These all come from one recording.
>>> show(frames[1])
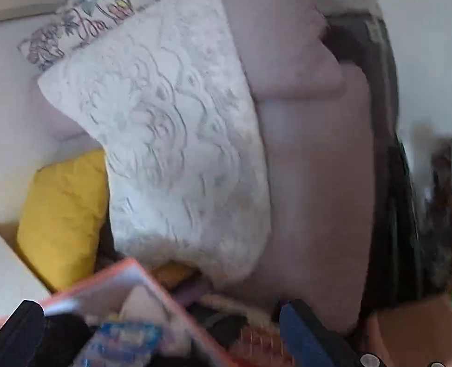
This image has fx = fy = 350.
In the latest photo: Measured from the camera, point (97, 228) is 69.3 centimetres away.
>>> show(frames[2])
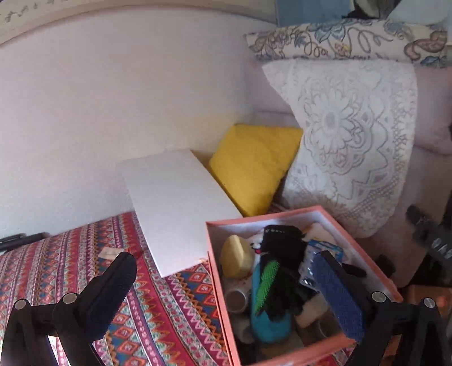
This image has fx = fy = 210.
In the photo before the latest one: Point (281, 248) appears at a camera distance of 51.9 centimetres.
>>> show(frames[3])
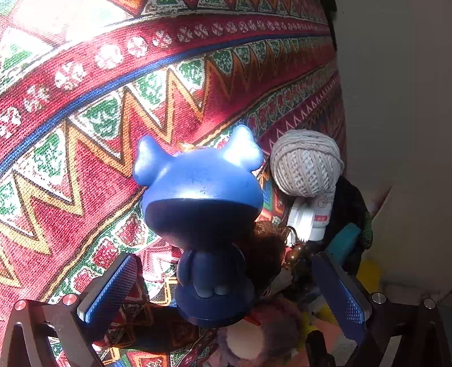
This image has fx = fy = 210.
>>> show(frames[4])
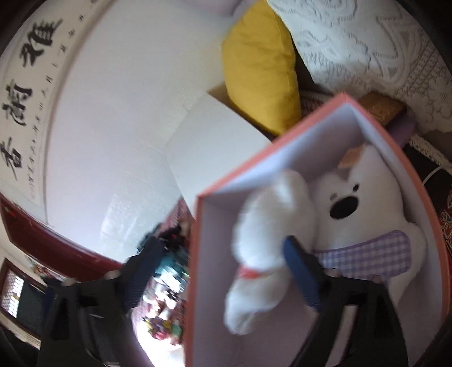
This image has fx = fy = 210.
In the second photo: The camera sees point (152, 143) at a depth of 77.5 centimetres.
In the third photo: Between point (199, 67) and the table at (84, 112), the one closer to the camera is the table at (84, 112).
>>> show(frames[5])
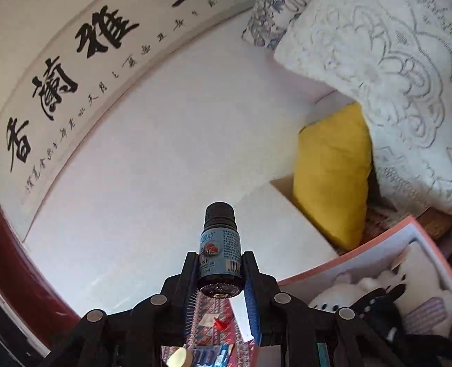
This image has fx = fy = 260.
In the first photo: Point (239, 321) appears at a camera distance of 53.5 centimetres.
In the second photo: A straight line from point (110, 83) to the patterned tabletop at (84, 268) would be 61.6 centimetres long.
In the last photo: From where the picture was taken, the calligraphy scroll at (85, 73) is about 79.2 centimetres away.
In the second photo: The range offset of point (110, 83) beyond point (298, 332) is 30.3 centimetres.
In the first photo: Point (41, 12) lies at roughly 87.2 centimetres from the camera.
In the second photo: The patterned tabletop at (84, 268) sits 47.2 centimetres from the camera.
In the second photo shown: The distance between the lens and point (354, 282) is 6.6 centimetres.
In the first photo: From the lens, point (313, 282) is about 51.6 centimetres away.
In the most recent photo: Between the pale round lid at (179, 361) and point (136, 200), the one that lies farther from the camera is point (136, 200).
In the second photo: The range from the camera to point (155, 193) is 66.0 centimetres.
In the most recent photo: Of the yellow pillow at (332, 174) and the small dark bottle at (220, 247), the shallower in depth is the small dark bottle.
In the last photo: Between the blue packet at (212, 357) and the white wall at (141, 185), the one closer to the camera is the blue packet.
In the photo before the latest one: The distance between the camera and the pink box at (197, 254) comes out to 30.2 centimetres.
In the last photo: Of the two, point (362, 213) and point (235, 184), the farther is point (235, 184).
